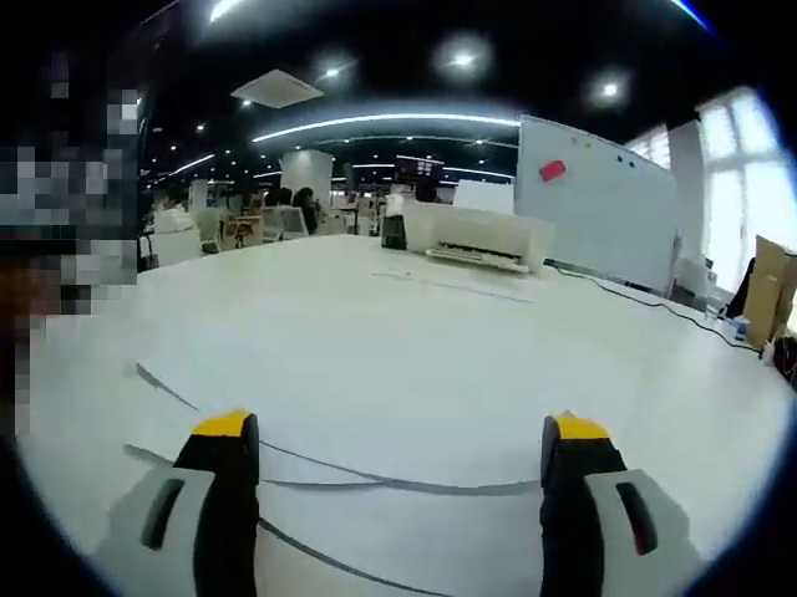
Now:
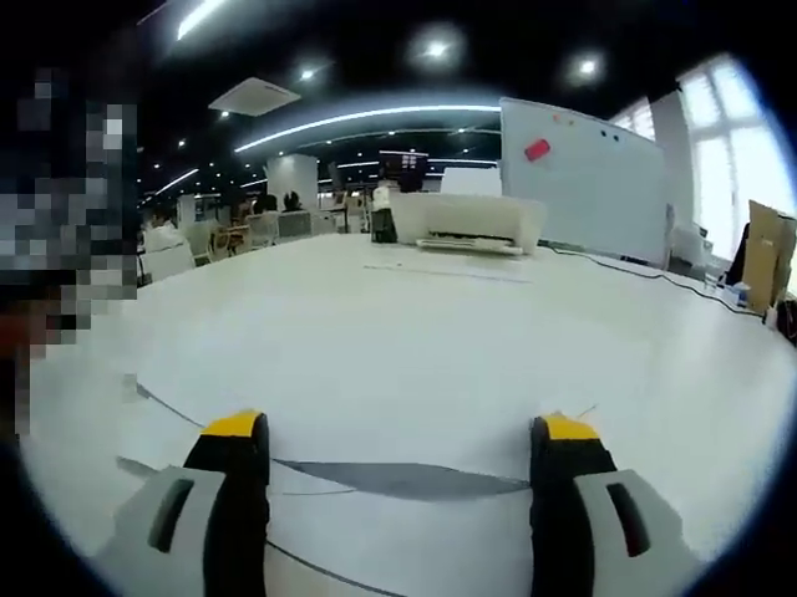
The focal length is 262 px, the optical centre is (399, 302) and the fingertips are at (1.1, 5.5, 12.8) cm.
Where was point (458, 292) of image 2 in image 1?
[463, 307]
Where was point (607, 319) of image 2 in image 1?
[604, 344]
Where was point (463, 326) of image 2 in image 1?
[466, 341]
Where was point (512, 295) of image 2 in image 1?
[515, 314]
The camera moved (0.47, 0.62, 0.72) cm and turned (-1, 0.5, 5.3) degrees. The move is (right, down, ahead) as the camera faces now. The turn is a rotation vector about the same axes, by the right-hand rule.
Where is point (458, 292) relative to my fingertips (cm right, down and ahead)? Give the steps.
In image 1: (463, 307)
Lens distortion: small
Without the rotation = (463, 307) rotated by (1, -0.5, -5.3) degrees = (461, 297)
Disparity in y = 297 - 292 = 5 px, too small to triangulate
Depth ≈ 31.7 cm
Right of the camera ≈ 7.3 cm
Down from the camera ≈ -1.2 cm
Offset = (right, down, depth) - fingertips = (7.3, -1.2, 31.7) - (1.1, 5.5, 12.8) = (6.2, -6.7, 18.9) cm
Is that point where the fingertips would close? no
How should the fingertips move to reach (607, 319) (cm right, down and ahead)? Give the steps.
In image 1: (604, 344)
Lens distortion: too large to triangulate
Depth ≈ 23.6 cm
Right of the camera ≈ 24.3 cm
Down from the camera ≈ 1.9 cm
Offset = (right, down, depth) - fingertips = (24.3, 1.9, 23.6) - (1.1, 5.5, 12.8) = (23.2, -3.6, 10.8) cm
Is that point where the fingertips would close? no
